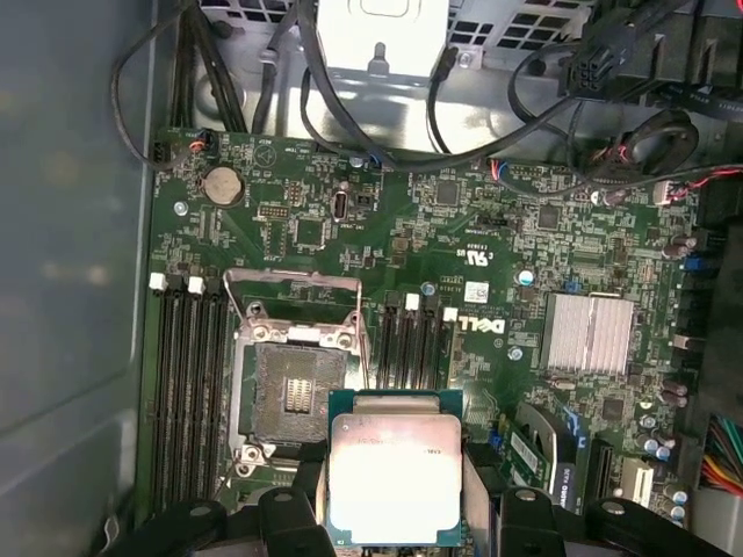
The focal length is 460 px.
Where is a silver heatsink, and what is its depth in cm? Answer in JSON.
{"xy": [589, 334], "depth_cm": 25.3}
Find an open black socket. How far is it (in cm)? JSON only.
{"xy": [289, 389], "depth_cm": 26.2}
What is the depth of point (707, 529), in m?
0.254
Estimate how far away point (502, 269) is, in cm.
26.1
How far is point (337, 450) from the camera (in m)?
0.144
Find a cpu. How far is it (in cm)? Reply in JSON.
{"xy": [391, 476], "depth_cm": 14.4}
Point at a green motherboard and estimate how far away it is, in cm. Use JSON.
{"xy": [464, 255], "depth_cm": 26.0}
